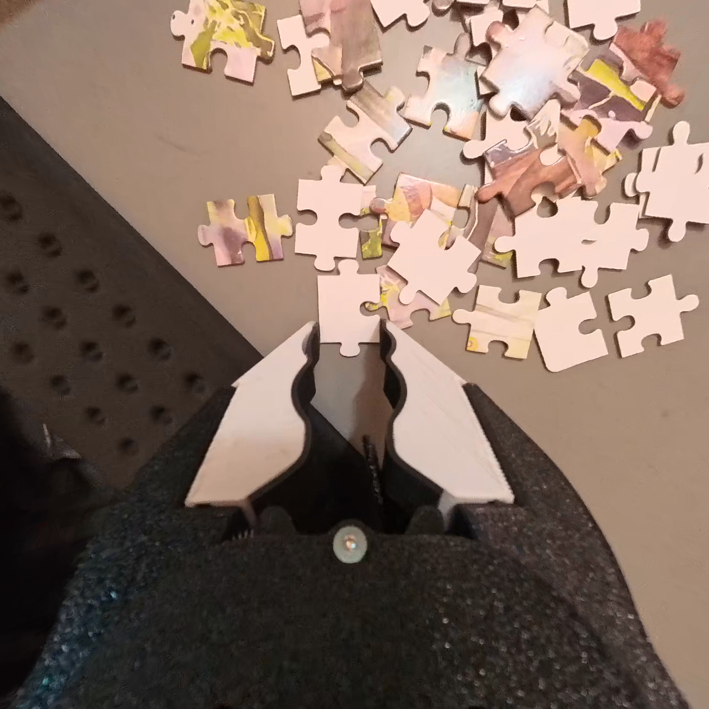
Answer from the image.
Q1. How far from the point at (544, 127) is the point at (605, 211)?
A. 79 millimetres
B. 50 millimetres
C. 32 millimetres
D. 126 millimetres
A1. B

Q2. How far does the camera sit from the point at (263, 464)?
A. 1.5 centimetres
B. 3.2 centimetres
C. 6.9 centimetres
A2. C

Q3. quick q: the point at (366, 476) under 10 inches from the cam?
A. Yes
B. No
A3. A

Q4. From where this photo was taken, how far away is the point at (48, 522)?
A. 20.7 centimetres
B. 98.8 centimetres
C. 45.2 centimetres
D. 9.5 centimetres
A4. A

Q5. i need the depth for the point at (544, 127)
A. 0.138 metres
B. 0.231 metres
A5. A

